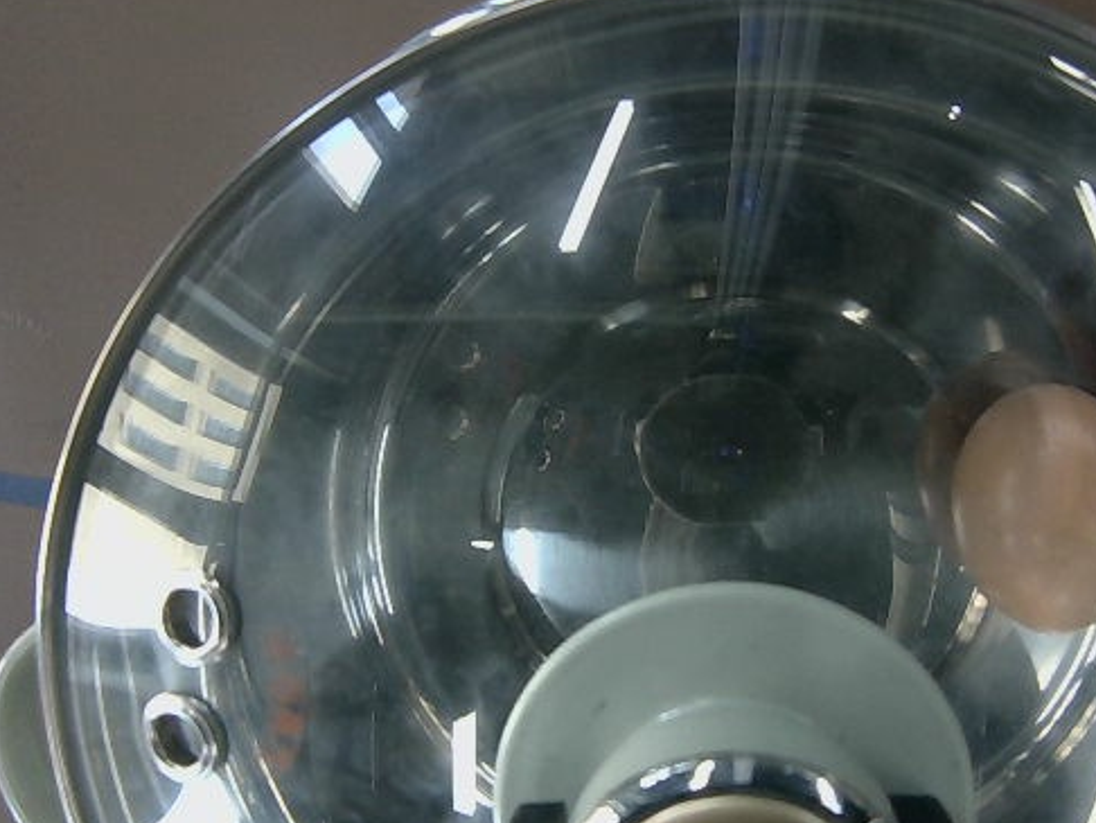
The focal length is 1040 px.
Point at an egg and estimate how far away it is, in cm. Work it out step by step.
Pixel: (1049, 483)
Edge pixels: (1052, 384), (1052, 630)
Apparent span = 630 - 384 = 246 px
True span ≈ 5.5 cm
Depth = focal length * true span / apparent span = 1040 * 5.5 / 246 = 23.3 cm
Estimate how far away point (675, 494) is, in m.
0.276
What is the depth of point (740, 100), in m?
0.192
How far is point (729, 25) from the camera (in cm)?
17.6
